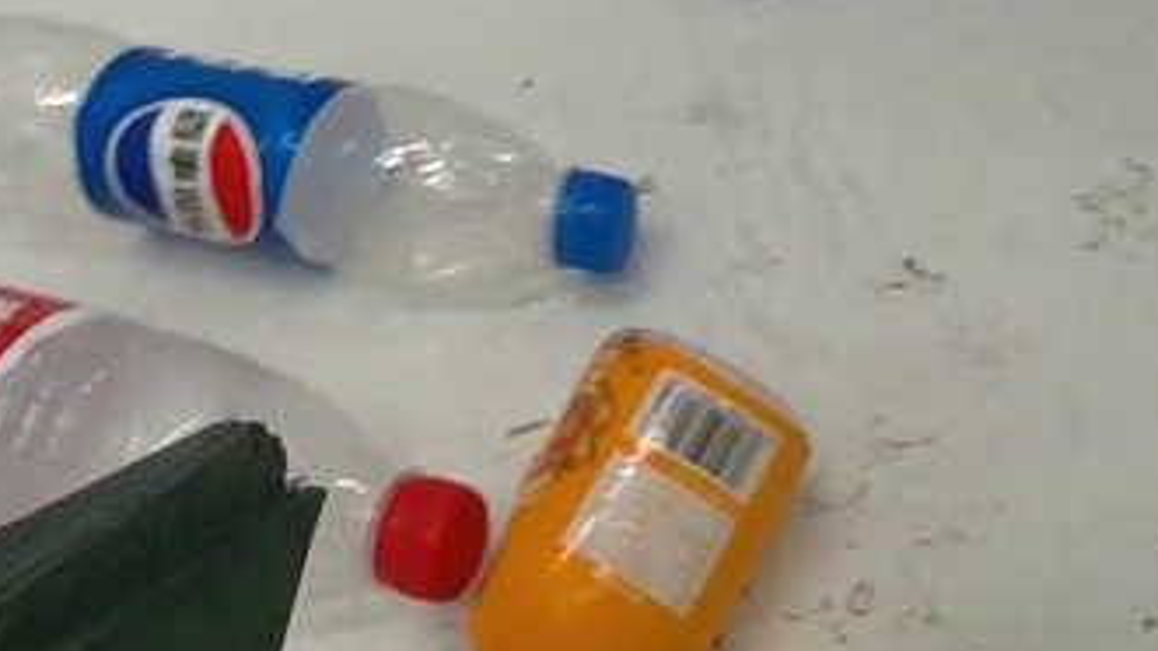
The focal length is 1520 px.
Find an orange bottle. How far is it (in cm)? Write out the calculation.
Pixel: (662, 481)
Opposite edges: (504, 529), (713, 642)
Apparent span = sqrt((713 - 504)**2 + (642 - 529)**2) = 238 px
True span ~ 5.7 cm
Depth = focal length * true span / apparent span = 1520 * 5.7 / 238 = 36.4 cm
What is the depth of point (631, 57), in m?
0.529
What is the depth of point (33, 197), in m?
0.487
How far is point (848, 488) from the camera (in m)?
0.427
